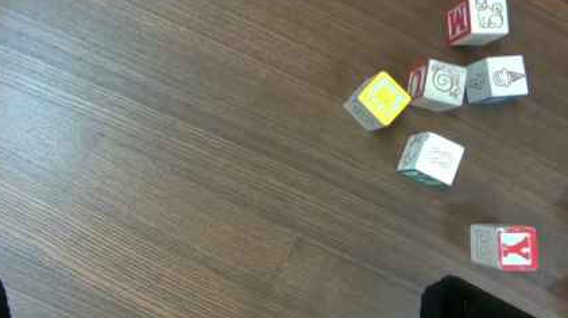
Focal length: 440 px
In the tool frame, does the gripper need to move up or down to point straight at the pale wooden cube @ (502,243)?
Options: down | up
down
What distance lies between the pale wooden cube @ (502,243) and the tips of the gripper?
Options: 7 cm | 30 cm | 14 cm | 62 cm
30 cm
